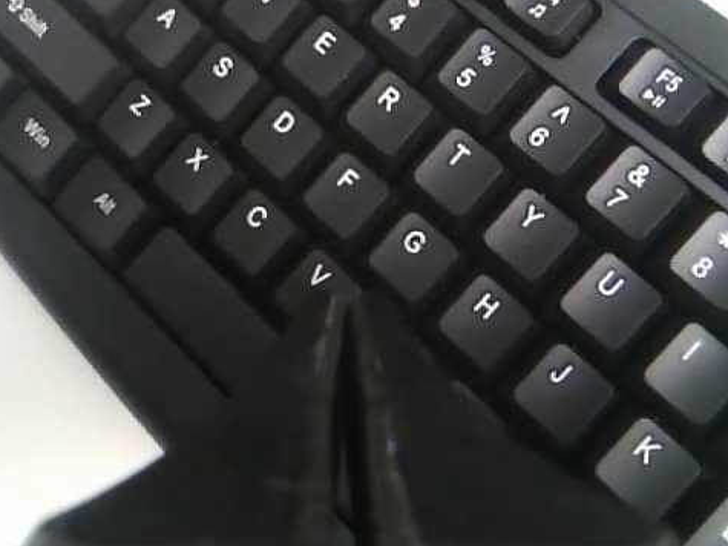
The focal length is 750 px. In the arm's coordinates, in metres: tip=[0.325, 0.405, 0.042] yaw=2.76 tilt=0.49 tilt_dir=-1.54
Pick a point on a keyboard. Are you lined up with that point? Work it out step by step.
Keyboard: pixel (267, 74)
Going straight down, the gripper lands at: (376, 356)
Error right in the image ~ -0.026 m
Error up in the image ~ 0.060 m
Image right, in the arm's axes = (cos(yaw), sin(yaw)) = (cos(2.76), sin(2.76)) = (-0.928, 0.372)
Image up, in the arm's axes = (-sin(yaw), cos(yaw)) = (-0.372, -0.928)
Move = error right * image right + error up * image up = -0.026 * (-0.928, 0.372) + 0.060 * (-0.372, -0.928) = (0.002, -0.065) m
New position = tip + move = (0.325, 0.405) + (0.002, -0.065) = (0.327, 0.340) m
Length of the move = sqrt(0.002**2 + (-0.065)**2) = 0.065 m
Lined up (within 0.02 m)? 0.065 >= 0.02, so no
